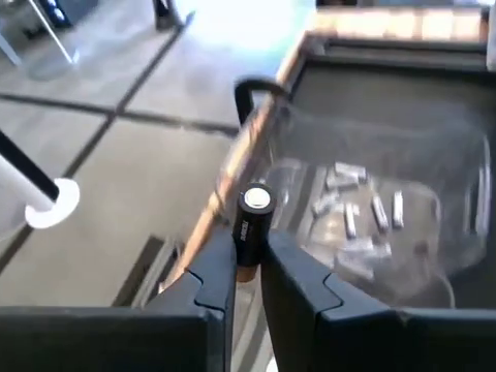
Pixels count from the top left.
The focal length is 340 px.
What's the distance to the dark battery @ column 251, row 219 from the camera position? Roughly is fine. 9 centimeters.
